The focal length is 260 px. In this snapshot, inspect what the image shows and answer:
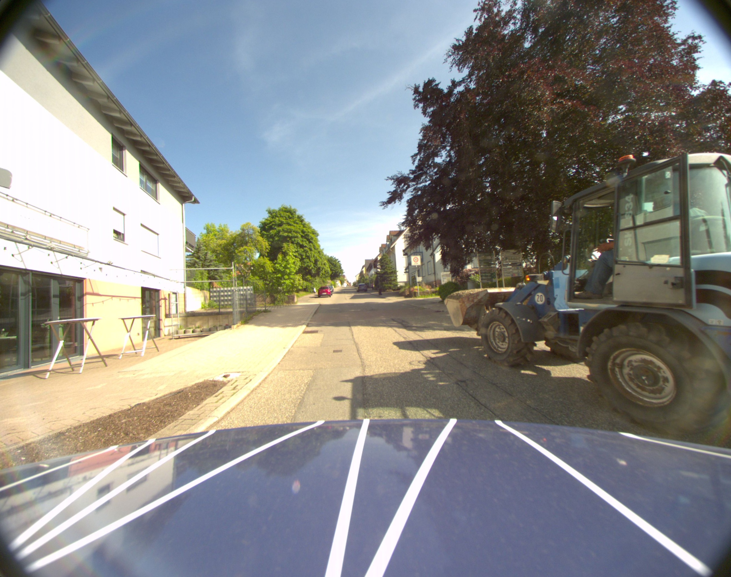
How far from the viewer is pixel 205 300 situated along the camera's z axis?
20.4 meters

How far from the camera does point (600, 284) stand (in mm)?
3710

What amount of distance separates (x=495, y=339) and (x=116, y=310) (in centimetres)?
1272

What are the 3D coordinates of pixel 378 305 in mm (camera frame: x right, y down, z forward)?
(867, 1029, 18544)

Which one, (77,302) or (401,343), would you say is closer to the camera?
(401,343)

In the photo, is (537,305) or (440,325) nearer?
(537,305)

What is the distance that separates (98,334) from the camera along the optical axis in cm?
867

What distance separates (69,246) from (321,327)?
26.2 feet

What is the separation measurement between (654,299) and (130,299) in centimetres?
1482

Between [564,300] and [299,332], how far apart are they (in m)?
7.76

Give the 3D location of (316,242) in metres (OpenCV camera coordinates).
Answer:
(-6.26, -6.04, 31.98)

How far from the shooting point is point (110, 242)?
31.1 feet

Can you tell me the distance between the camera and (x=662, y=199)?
2432 mm

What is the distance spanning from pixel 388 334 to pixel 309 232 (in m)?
24.1

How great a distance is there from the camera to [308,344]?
24.4ft

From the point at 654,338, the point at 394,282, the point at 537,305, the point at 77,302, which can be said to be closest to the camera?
the point at 654,338

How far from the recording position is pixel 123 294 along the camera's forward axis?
33.0 ft

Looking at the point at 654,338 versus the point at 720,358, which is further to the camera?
the point at 654,338

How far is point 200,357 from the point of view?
6.19m

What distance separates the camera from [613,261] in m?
3.32

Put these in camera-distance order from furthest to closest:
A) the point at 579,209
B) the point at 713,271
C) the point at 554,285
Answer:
the point at 554,285 > the point at 579,209 > the point at 713,271

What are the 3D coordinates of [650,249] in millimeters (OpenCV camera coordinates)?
(2747, -409, 2485)

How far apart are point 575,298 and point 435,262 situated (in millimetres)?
23524
